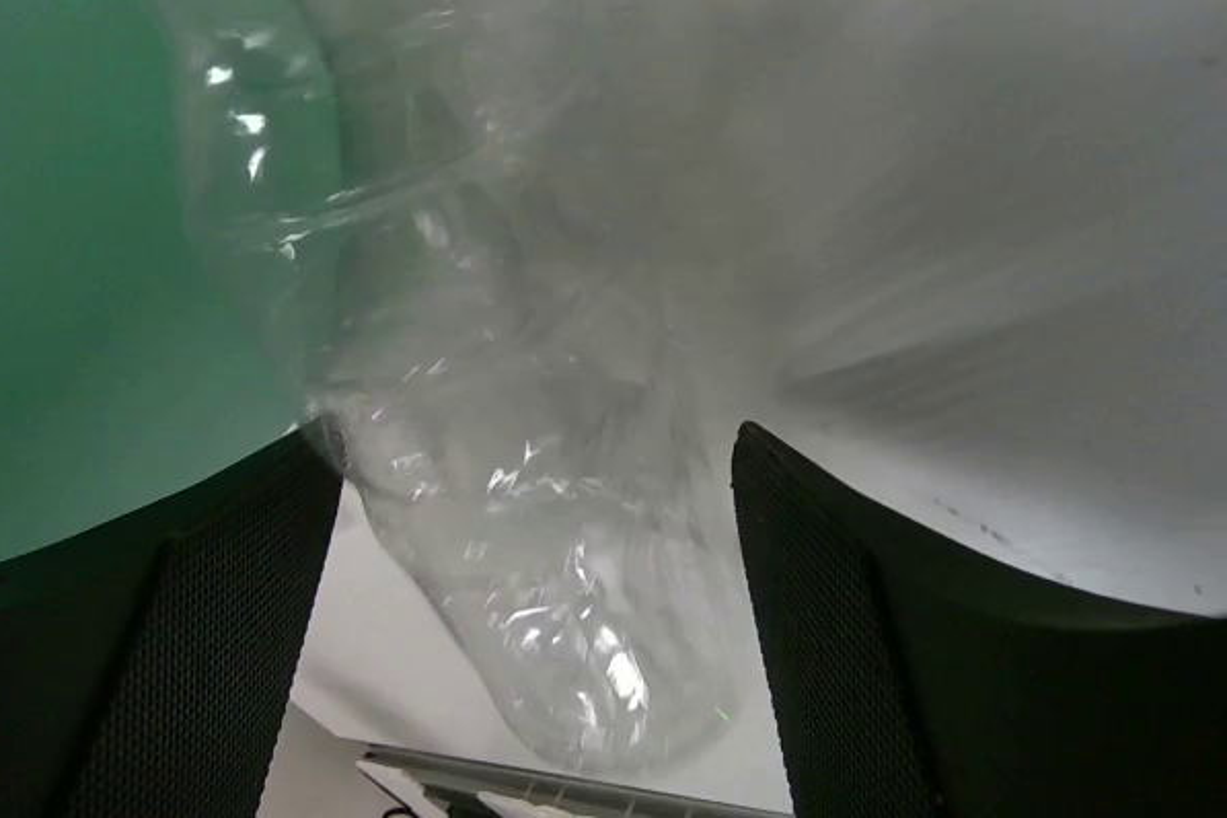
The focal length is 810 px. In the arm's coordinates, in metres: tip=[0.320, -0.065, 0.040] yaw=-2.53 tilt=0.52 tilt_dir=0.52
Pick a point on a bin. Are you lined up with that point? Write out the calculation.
Bin: pixel (35, 140)
Where the gripper would land: (607, 330)
Error right in the picture ~ -0.066 m
Error up in the picture ~ 0.056 m
Picture right, in the arm's axes = (cos(yaw), sin(yaw)) = (cos(-2.53), sin(-2.53)) = (-0.819, -0.574)
Picture up, in the arm's axes = (-sin(yaw), cos(yaw)) = (0.574, -0.819)
Move = error right * picture right + error up * picture up = -0.066 * (-0.819, -0.574) + 0.056 * (0.574, -0.819) = (0.086, -0.008) m
New position = tip + move = (0.320, -0.065) + (0.086, -0.008) = (0.406, -0.073) m
Length of the move = sqrt(0.086**2 + (-0.008)**2) = 0.086 m
Lined up (within 0.02 m)? 0.086 >= 0.02, so no
